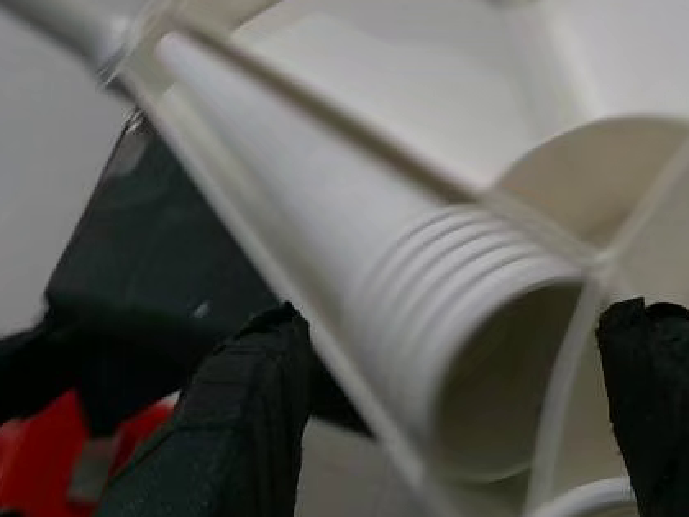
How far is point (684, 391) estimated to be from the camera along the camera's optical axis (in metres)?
0.07

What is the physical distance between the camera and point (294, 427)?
0.09 m

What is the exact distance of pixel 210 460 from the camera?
66mm

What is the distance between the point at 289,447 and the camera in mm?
87

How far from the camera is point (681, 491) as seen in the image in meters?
0.07

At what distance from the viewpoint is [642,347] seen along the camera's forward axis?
82mm

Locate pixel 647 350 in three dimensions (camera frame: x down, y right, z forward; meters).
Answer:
(0.012, 0.038, 0.081)

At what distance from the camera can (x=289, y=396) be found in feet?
0.29

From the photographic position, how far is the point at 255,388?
78 millimetres

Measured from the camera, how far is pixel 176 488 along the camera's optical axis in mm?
64
